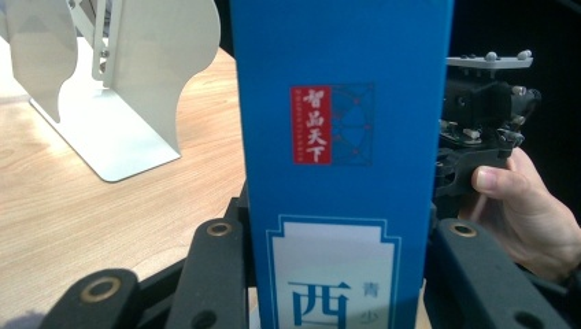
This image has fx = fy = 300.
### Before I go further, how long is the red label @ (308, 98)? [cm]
Along its longest axis, the red label @ (308, 98) measures 1.5cm.

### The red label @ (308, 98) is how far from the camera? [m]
From the viewpoint of this photo, the red label @ (308, 98) is 0.055m away.

